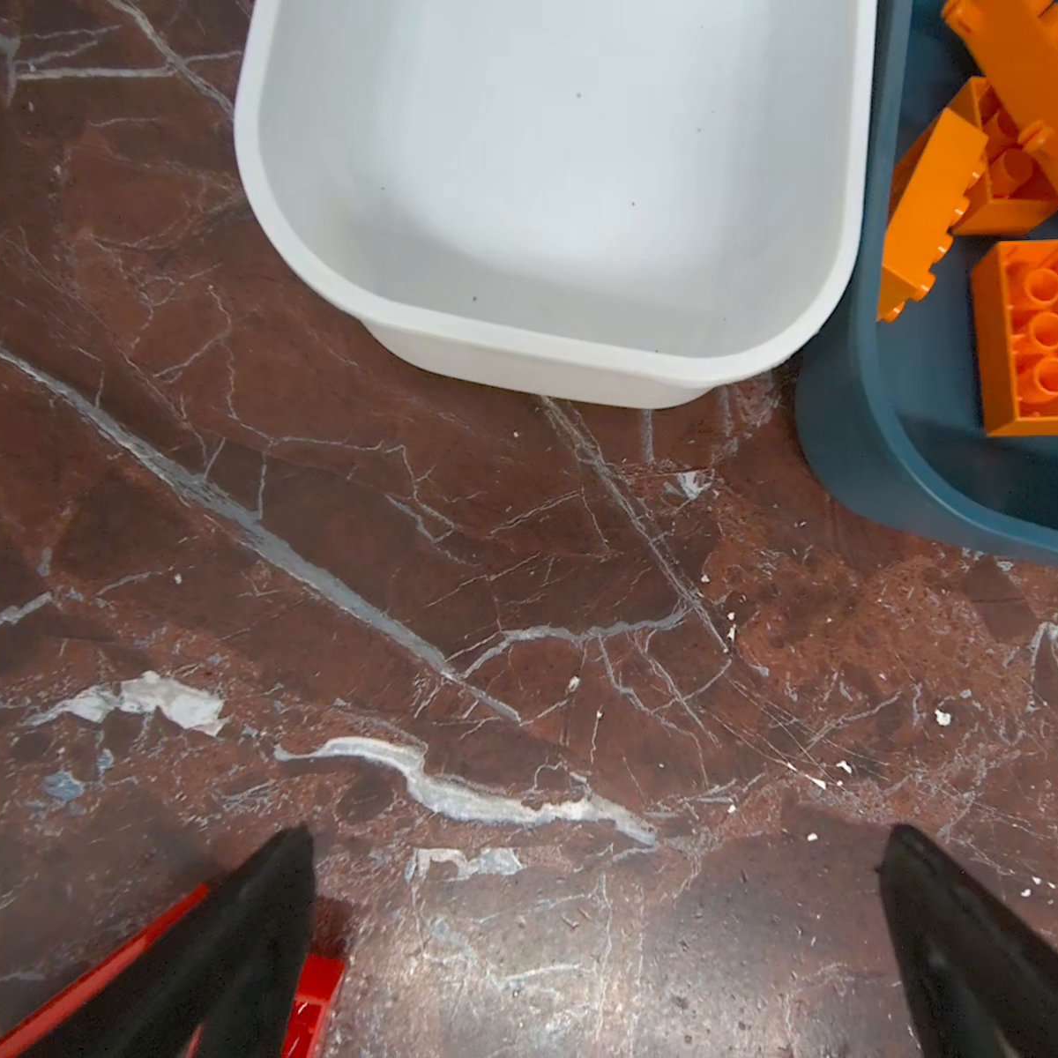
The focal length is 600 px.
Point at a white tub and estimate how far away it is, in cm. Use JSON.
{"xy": [560, 185], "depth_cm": 22.1}
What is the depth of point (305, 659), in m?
0.194
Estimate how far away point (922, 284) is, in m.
0.203
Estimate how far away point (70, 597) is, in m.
0.187
